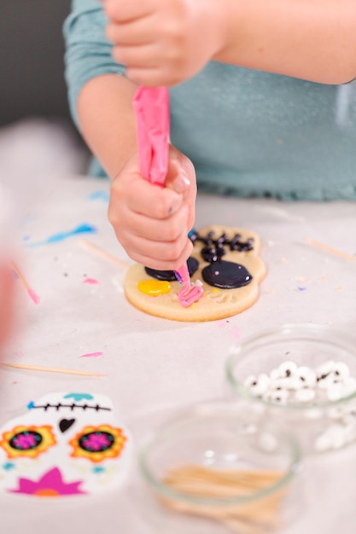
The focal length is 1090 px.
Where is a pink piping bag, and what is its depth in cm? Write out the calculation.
Position in the image: (159, 159)
Endpoints: (143, 87), (188, 305)
Span in the image = √((188 - 143)² + (305 - 87)²) = 223 px
Actual span ≈ 13.6 cm
Depth = focal length · actual span / span in the image = 1090 · 13.6 / 223 = 66.5 cm
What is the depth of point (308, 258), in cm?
80.4
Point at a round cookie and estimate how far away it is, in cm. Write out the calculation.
Position in the image: (214, 268)
Endpoints: (132, 304), (259, 258)
Span in the image = √((259 - 132)² + (304 - 258)²) = 135 px
Actual span ≈ 9.4 cm
Depth = focal length · actual span / span in the image = 1090 · 9.4 / 135 = 75.9 cm
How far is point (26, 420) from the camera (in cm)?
63.9
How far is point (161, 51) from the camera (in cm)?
62.0
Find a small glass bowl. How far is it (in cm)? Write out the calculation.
Position in the image: (226, 456)
Endpoints: (141, 451), (294, 490)
Span in the image = √((294 - 141)² + (490 - 451)²) = 158 px
Actual span ≈ 8.4 cm
Depth = focal length · actual span / span in the image = 1090 · 8.4 / 158 = 57.9 cm
